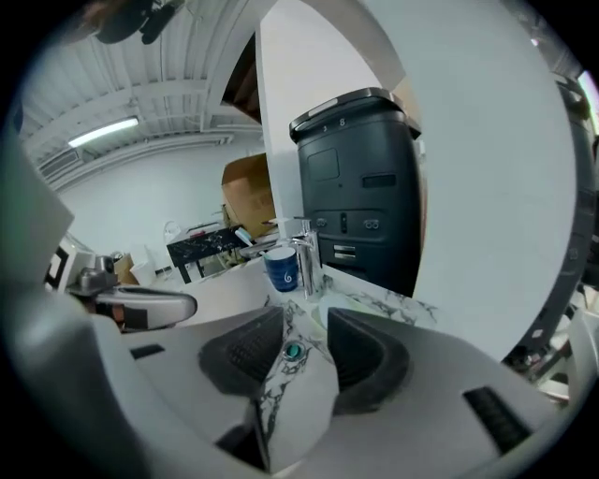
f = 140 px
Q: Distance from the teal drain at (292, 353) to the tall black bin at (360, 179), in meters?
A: ~0.586 m
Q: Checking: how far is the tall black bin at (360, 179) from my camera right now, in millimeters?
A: Its depth is about 478 mm.
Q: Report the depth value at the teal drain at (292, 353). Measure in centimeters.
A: It's roughly 29.0 cm from the lens.
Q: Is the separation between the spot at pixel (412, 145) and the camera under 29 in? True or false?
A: true
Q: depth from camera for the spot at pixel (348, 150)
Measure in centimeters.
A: 46.9 cm.
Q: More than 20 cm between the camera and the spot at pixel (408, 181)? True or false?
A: true
